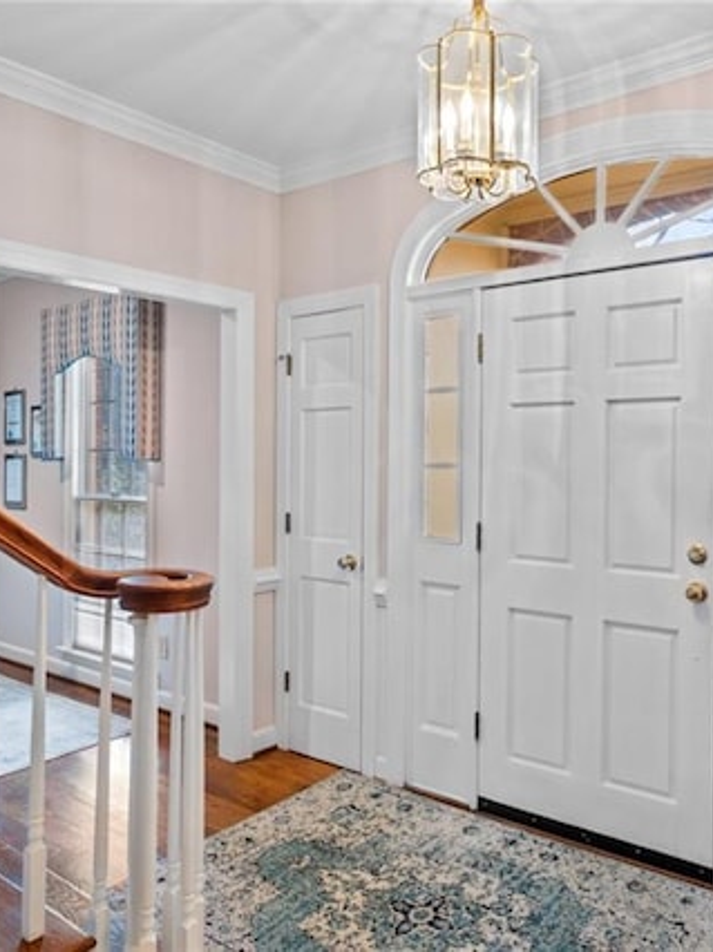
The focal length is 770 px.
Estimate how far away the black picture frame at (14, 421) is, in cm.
529.7
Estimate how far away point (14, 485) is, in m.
5.320
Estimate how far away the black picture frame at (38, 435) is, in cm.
513.7
